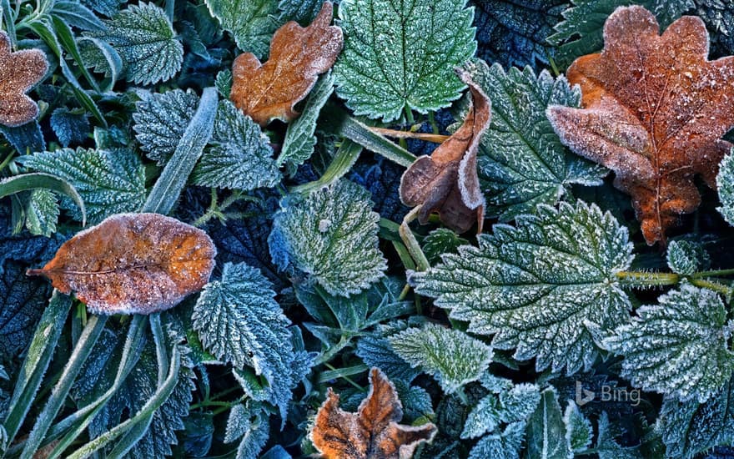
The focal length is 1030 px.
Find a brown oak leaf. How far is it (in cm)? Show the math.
Pixel: (133, 264)
Opposite edges: (29, 274), (214, 255)
Size in pixels = sqrt((214 - 29)^2 + (274 - 255)^2) = 186 px
Actual size: about 5.9 cm
Distance from the camera = focal length * actual size / size in pixels = 1030 * 5.9 / 186 = 32.7 cm
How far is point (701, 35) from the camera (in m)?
0.331
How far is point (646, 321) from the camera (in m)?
0.319
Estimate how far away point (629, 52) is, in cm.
33.5
